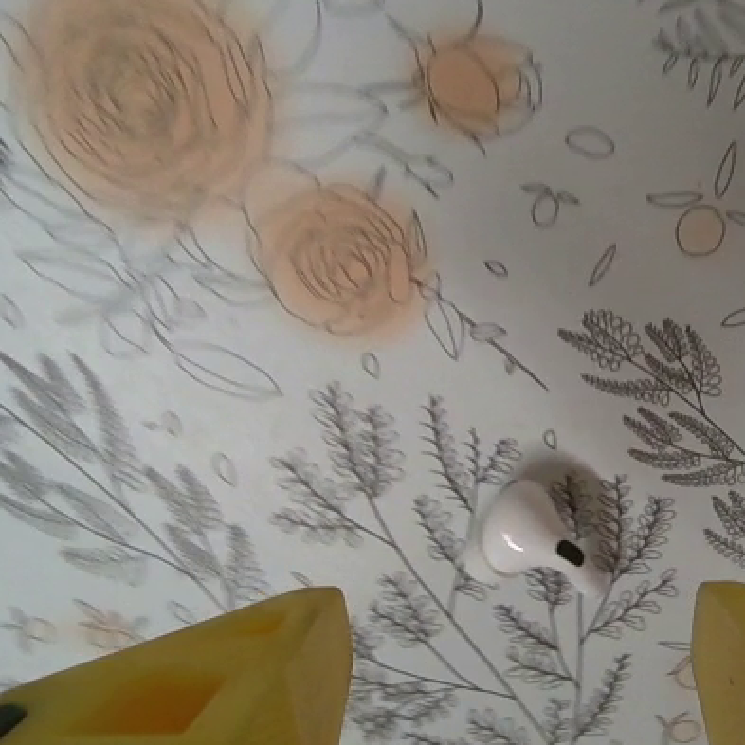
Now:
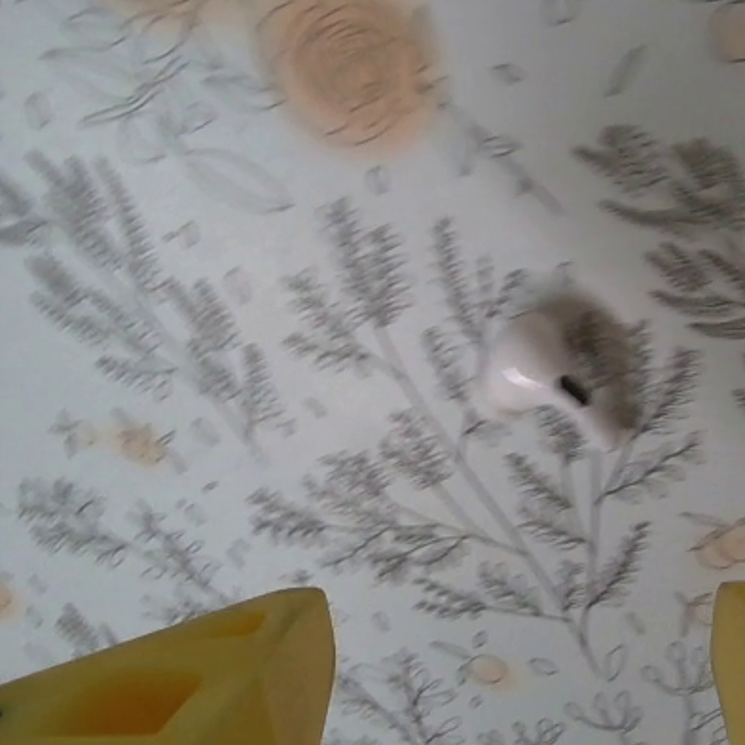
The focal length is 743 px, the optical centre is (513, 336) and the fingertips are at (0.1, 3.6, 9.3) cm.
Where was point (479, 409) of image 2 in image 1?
[466, 567]
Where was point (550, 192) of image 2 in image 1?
[536, 369]
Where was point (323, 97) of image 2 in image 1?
[316, 292]
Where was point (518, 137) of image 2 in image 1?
[505, 323]
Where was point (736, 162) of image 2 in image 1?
[699, 337]
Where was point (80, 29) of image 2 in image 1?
[59, 235]
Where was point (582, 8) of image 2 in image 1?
[563, 213]
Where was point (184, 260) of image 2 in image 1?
[164, 448]
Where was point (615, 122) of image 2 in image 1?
[593, 307]
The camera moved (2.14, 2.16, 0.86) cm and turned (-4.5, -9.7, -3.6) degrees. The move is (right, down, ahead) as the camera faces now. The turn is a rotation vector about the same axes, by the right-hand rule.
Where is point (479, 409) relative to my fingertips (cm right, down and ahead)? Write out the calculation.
In image 1: (466, 567)
Lens distortion: small
With the camera's turn undone = (466, 567) rotated by (4.5, 9.7, 3.6) degrees = (579, 505)
Shift in x = 579 - 479 = 100 px
Pixels from centre = 579 - 513 = 66 px
Depth = (focal length * move right - pixels from centre * move ahead) / shift = (743 * 2.14 - 66 * 0.86) / 100 = (1590.02 - 56.76) / 100 = 1533.26 / 100 = 15.3 cm
Right of the camera = (x - centre x) * depth / focal length = (479 - 513) * 15.3 / 743 = -0.7 cm
Down from the camera = (y - centre y) * depth / focal length = (409 - 336) * 15.3 / 743 = 1.5 cm
Offset = (right, down, depth) - fingertips = (-0.7, 1.5, 15.3) - (0.1, 3.6, 9.3) = (-0.8, -2.1, 6.0) cm
Between the fingers? no
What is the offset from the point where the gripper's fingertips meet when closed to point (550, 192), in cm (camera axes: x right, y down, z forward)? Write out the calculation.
In image 1: (536, 369)
Lens distortion: small
With the camera's turn undone = (536, 369) rotated by (4.5, 9.7, 3.6) degrees = (663, 316)
Shift in y = 316 - 192 = 124 px
Pixels from centre = 316 - 336 = -20 px
Depth = (focal length * move down - pixels from centre * move ahead) / shift = (743 * 2.16 - (-20) * 0.86) / 124 = (1604.88 - (-17.2)) / 124 = 1622.08 / 124 = 13.1 cm
Right of the camera = (x - centre x) * depth / focal length = (550 - 513) * 13.1 / 743 = 0.7 cm
Down from the camera = (y - centre y) * depth / focal length = (192 - 336) * 13.1 / 743 = -2.5 cm
Offset = (right, down, depth) - fingertips = (0.7, -2.5, 13.1) - (0.1, 3.6, 9.3) = (0.6, -6.1, 3.8) cm
Between the fingers? no
